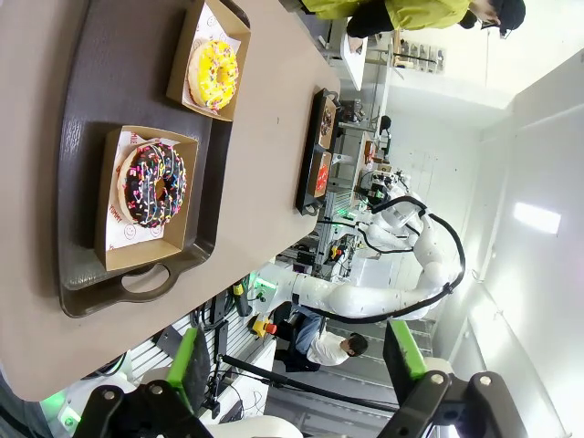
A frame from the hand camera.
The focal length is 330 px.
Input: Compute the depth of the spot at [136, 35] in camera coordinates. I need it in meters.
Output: ~0.284 m
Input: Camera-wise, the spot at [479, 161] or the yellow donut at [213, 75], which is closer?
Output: the yellow donut at [213, 75]
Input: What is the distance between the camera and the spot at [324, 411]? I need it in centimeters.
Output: ~275.4 cm
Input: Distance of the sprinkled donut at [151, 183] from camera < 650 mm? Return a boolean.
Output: true
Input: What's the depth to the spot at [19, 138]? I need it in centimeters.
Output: ~20.0 cm
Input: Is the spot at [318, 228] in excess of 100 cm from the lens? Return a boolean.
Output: true
